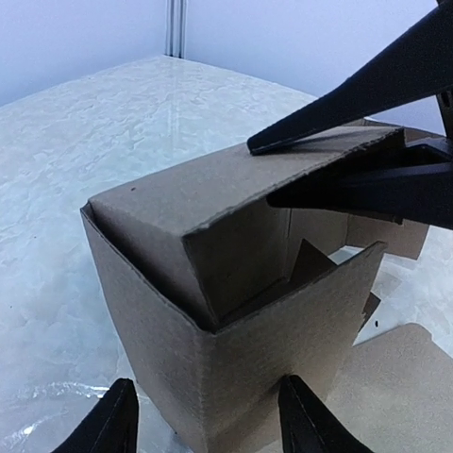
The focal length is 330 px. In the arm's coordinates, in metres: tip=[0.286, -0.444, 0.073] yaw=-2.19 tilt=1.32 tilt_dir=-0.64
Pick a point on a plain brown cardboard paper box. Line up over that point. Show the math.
Plain brown cardboard paper box: at (211, 344)
Where the gripper would land: (207, 391)
Error right in the image ≈ -0.002 m
Error up in the image ≈ -0.005 m, after correcting for the viewing angle (in raw pixels, the point is above the landing spot)
Image right, in the arm's axes = (cos(yaw), sin(yaw)) = (cos(-2.19), sin(-2.19)) = (-0.580, -0.814)
Image up, in the arm's axes = (-sin(yaw), cos(yaw)) = (0.814, -0.580)
Move = error right × image right + error up × image up = -0.002 × (-0.580, -0.814) + (-0.005) × (0.814, -0.580) = (-0.003, 0.005) m
Goal = tip + move = (0.286, -0.444) + (-0.003, 0.005) = (0.283, -0.439) m
Length of the move = √((-0.003)² + 0.005²) = 0.006 m
Already lined up (within 0.02 m)? 0.006 < 0.02, so yes
